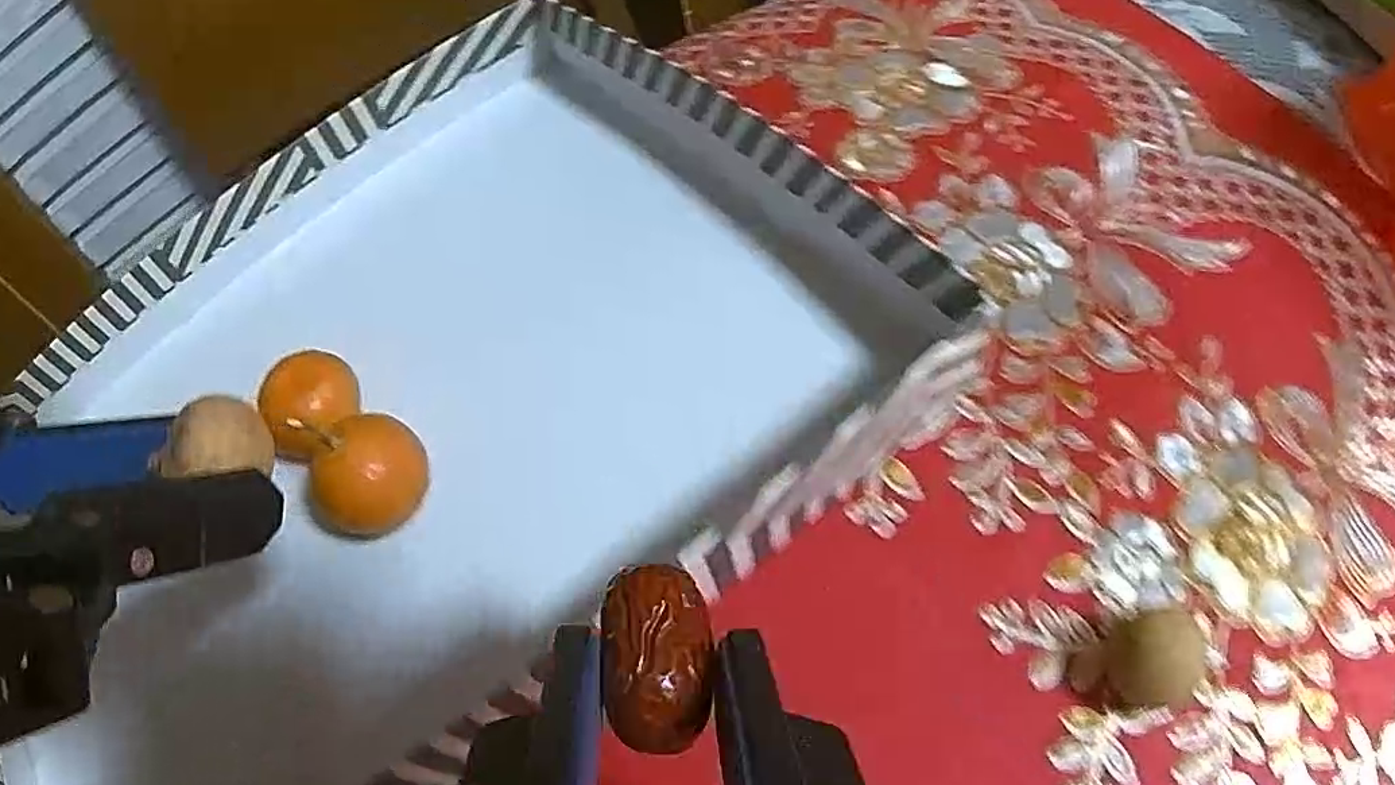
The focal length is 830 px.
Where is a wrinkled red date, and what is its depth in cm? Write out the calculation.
Position in the image: (661, 654)
Endpoints: (651, 564), (665, 756)
Size in pixels = √((665 − 651)² + (756 − 564)²) = 193 px
True size ≈ 2.9 cm
Distance from the camera = focal length × true size / size in pixels = 830 × 2.9 / 193 = 12.5 cm
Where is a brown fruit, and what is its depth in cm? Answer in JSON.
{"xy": [214, 436], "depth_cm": 15.8}
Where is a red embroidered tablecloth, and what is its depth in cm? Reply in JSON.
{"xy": [1134, 372], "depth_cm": 20.6}
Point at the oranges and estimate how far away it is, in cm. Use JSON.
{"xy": [369, 471], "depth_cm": 20.9}
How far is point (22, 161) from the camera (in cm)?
52.4
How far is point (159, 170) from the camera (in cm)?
61.3
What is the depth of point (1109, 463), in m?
0.196
